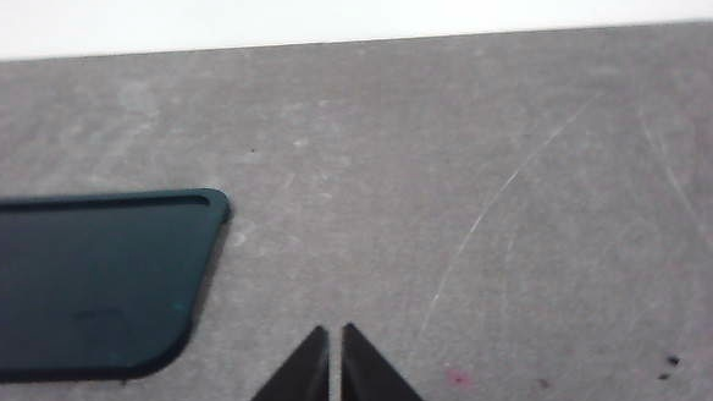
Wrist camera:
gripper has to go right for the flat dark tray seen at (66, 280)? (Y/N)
N
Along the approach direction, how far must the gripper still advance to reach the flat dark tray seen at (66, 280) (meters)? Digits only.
0.186
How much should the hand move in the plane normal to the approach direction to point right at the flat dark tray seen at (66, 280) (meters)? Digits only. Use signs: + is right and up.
-0.157, -0.084
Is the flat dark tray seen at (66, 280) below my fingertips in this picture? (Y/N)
N
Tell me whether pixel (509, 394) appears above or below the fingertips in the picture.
below
